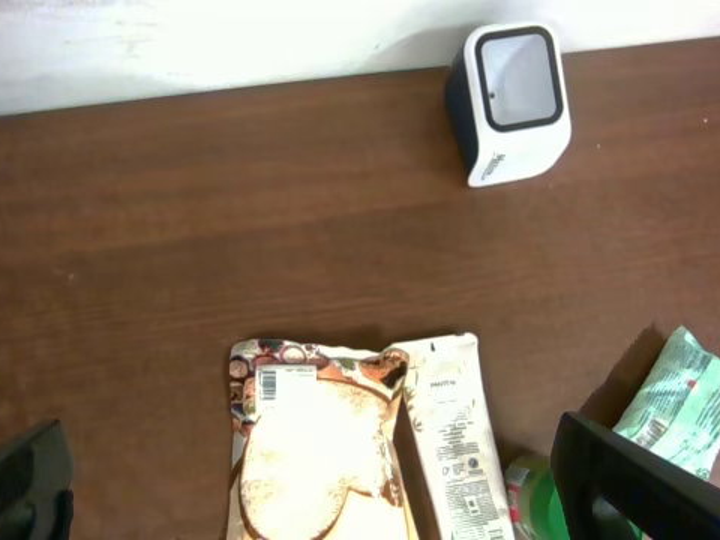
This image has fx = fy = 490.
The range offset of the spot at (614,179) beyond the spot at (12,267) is 11.4 centimeters.
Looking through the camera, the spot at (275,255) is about 44.2 centimeters away.
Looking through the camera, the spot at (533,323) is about 46.1 centimeters away.
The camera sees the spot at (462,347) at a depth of 42.7 centimeters.
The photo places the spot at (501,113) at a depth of 43.6 centimeters.
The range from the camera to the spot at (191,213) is 44.1 centimeters.
